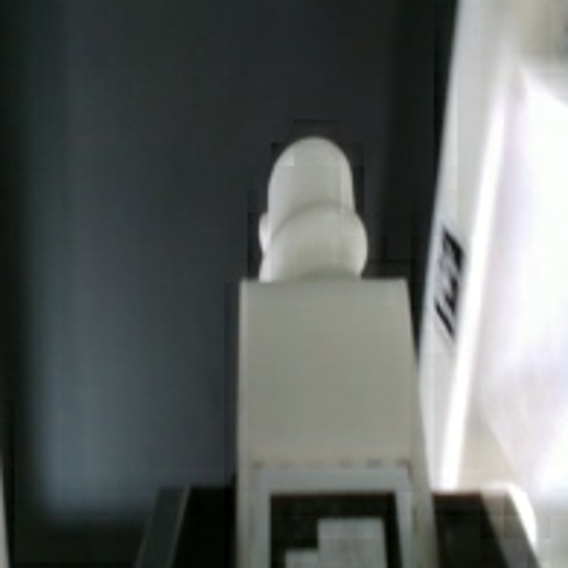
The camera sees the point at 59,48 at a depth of 16 cm.
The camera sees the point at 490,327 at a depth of 19 cm.
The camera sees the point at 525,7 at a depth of 16 cm.
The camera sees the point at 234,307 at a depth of 18 cm.
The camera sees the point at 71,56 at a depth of 17 cm.
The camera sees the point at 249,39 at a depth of 17 cm.
